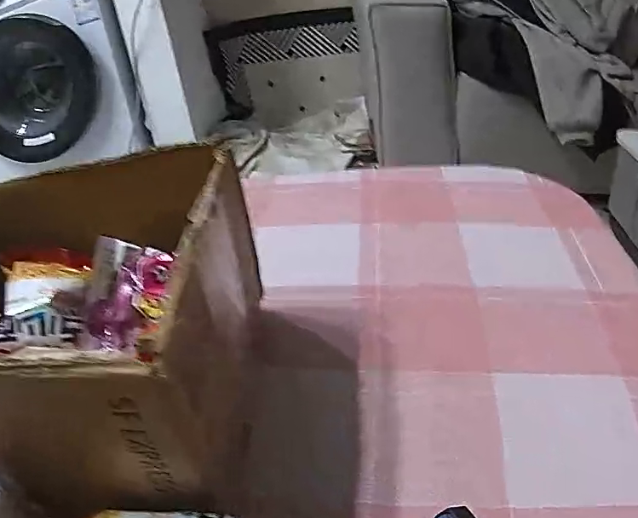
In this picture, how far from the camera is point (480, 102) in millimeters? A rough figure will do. 1300
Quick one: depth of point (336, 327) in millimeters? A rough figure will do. 325
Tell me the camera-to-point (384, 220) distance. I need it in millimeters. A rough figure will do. 435
